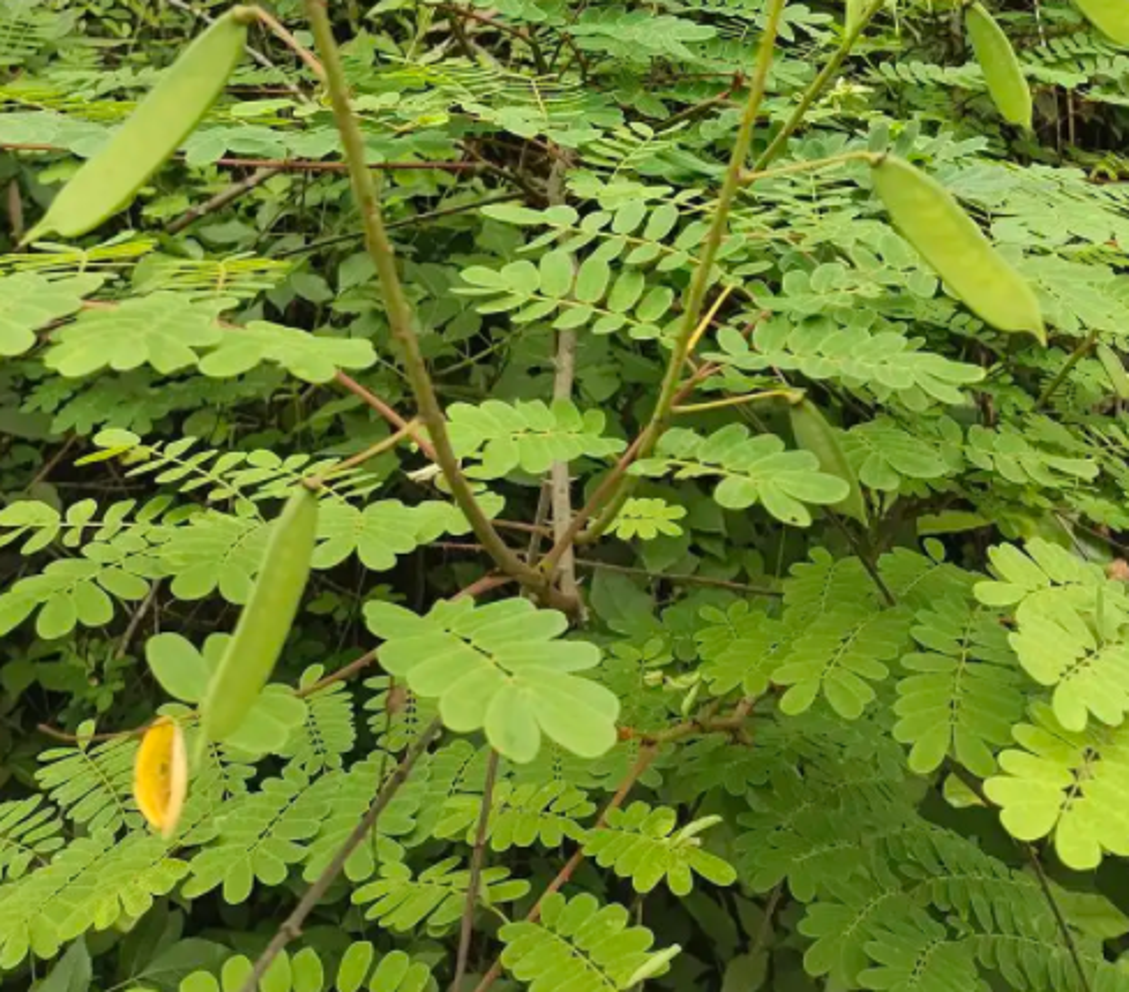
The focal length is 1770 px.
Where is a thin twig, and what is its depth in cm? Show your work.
Pixel: (562, 395)
Edge pixels: (562, 155), (566, 594)
Apparent span = sqrt((566 - 562)^2 + (594 - 155)^2) = 439 px
True span: about 20.1 cm
Depth = focal length * true span / apparent span = 1770 * 20.1 / 439 = 81.0 cm
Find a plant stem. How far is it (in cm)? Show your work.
Pixel: (811, 167)
Edge pixels: (742, 178), (880, 155)
Apparent span = sqrt((880 - 742)^2 + (178 - 155)^2) = 140 px
True span: about 4.2 cm
Depth = focal length * true span / apparent span = 1770 * 4.2 / 140 = 53.1 cm
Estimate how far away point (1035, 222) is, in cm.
78.7
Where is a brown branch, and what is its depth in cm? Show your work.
Pixel: (679, 577)
Edge pixels: (578, 561), (783, 594)
Apparent span = sqrt((783 - 578)^2 + (594 - 561)^2) = 208 px
True span: about 10.0 cm
Depth = focal length * true span / apparent span = 1770 * 10.0 / 208 = 85.1 cm
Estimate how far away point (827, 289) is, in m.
0.74
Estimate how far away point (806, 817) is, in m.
0.74
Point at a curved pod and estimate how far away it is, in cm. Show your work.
Pixel: (264, 619)
Edge pixels: (215, 739), (312, 494)
Apparent span = sqrt((312 - 215)^2 + (739 - 494)^2) = 264 px
True span: about 7.2 cm
Depth = focal length * true span / apparent span = 1770 * 7.2 / 264 = 48.3 cm
